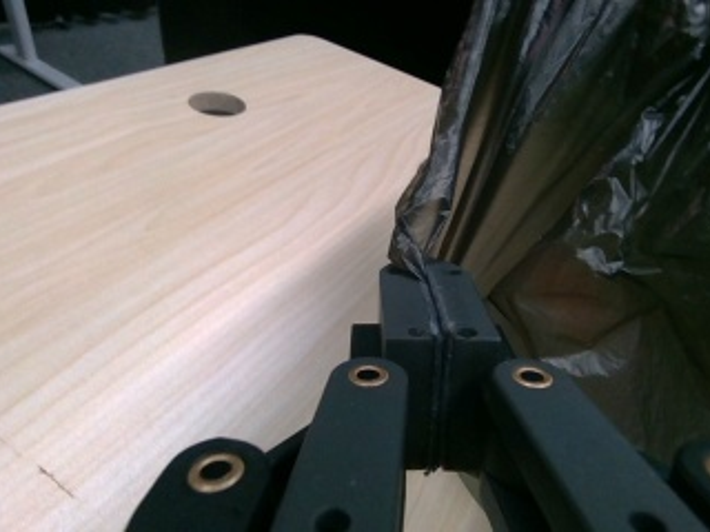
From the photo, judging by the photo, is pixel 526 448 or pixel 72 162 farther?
pixel 72 162

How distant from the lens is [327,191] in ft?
1.202

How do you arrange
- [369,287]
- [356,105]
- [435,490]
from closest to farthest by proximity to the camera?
[435,490], [369,287], [356,105]

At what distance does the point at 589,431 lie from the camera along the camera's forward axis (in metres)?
0.059

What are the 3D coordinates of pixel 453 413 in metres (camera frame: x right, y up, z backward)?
(0.017, -0.025, -0.082)

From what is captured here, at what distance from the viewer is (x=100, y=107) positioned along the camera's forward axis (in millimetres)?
398

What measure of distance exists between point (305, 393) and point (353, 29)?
1490 mm

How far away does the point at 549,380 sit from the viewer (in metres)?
0.071

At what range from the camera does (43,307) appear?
0.798 feet

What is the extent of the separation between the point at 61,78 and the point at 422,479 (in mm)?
2006

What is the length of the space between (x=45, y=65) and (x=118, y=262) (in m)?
1.931

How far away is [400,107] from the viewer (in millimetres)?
512

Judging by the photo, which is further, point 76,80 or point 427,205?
point 76,80

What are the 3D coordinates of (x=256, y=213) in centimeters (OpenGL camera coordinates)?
(-6.6, 3.5, -33.0)

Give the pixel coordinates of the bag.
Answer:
[617, 167]

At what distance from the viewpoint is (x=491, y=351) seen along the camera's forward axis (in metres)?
0.079

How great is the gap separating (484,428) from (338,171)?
32.9 centimetres

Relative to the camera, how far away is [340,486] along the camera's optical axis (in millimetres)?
52
